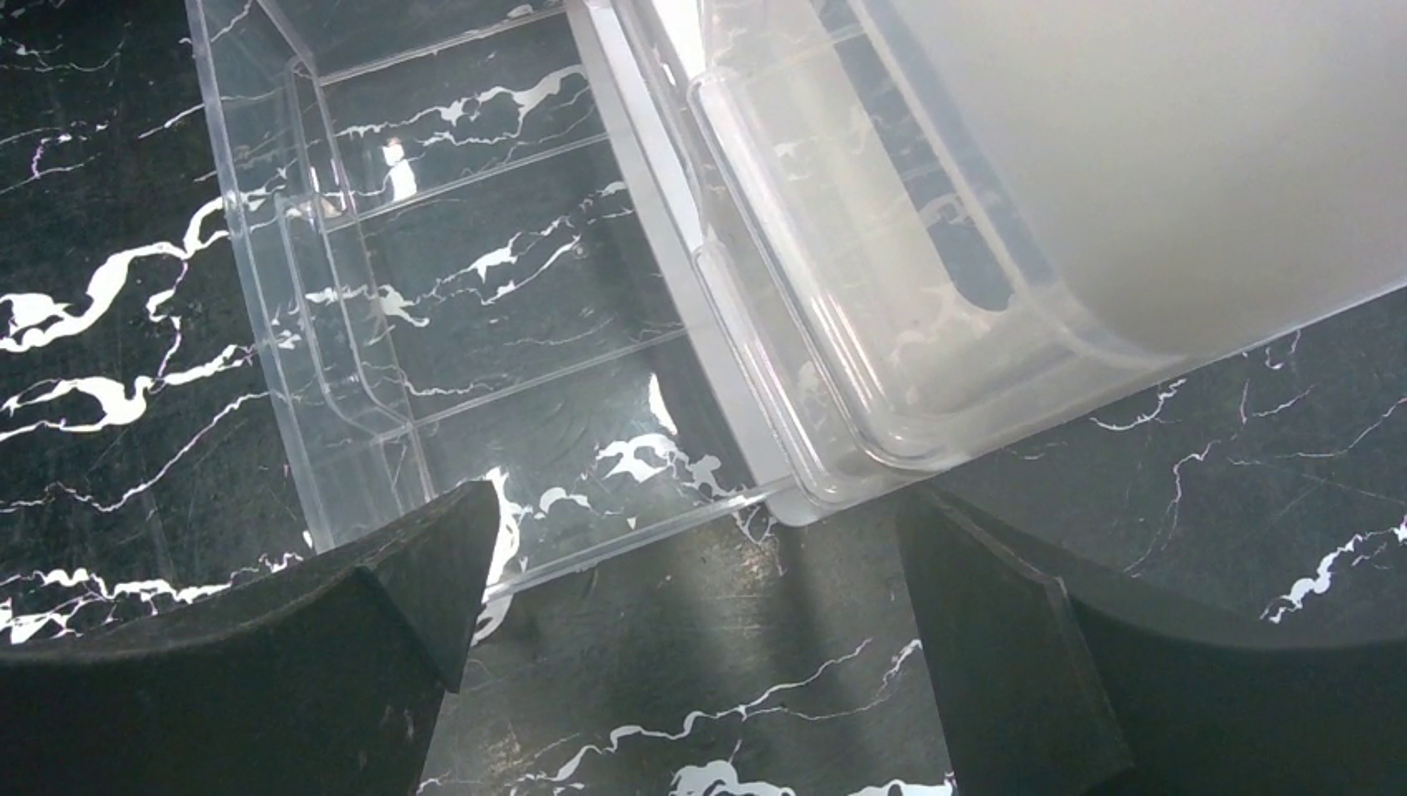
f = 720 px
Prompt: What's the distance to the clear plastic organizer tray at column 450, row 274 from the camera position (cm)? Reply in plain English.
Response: 26.3 centimetres from the camera.

